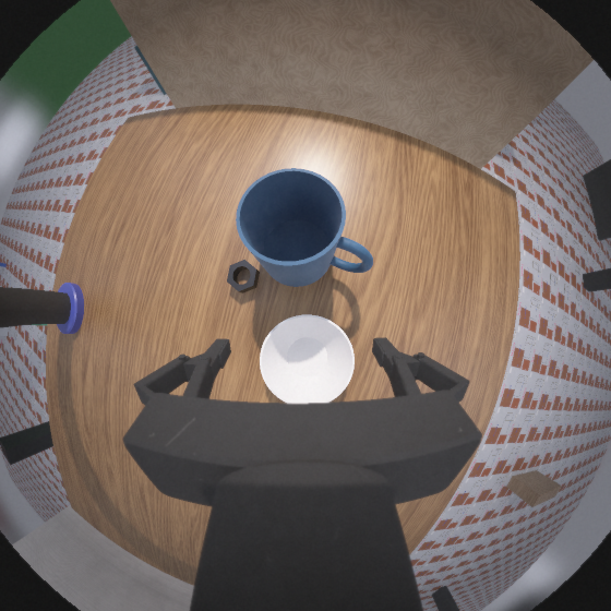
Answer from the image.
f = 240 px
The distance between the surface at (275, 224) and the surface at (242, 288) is 84 millimeters.
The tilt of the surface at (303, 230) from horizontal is 0 degrees.
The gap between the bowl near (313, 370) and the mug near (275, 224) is 33 millimeters.
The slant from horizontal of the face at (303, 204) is 90 degrees.
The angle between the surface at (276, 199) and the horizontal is 90 degrees.
